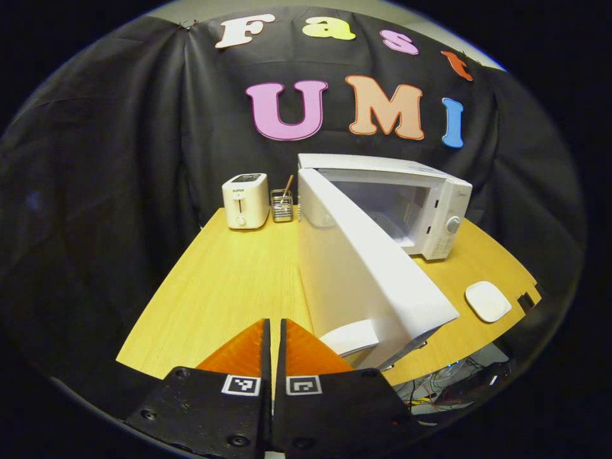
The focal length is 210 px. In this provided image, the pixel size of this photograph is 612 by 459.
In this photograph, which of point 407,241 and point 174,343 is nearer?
point 174,343

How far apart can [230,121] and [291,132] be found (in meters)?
0.243

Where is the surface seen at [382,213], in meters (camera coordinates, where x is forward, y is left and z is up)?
(0.608, -0.243, 0.058)

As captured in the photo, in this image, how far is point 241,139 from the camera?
0.692m

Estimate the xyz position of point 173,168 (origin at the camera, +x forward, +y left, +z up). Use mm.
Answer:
(617, 491, 269)

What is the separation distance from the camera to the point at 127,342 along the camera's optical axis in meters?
0.191

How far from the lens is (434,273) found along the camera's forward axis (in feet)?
1.422

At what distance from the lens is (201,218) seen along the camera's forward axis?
80.2 centimetres

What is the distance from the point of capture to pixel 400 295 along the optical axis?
3.78 inches

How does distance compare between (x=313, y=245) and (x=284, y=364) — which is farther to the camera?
(x=313, y=245)

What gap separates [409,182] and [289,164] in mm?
499

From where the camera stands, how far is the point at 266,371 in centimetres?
7.2

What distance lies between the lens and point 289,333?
4.47 inches

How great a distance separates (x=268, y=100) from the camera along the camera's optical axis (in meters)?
0.617

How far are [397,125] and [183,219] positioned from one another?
0.973 metres

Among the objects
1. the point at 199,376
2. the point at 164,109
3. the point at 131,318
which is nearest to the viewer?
the point at 199,376

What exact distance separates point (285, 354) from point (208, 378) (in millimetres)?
45

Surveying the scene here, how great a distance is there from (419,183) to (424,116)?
0.545 m

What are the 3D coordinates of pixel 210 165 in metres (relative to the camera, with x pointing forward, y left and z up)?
(0.731, 0.381, 0.303)

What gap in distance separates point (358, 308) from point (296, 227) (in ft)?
1.699

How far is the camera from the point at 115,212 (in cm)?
36.0

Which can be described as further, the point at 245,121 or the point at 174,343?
the point at 245,121

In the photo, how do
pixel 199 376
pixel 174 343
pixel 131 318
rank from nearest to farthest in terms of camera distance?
pixel 199 376, pixel 174 343, pixel 131 318
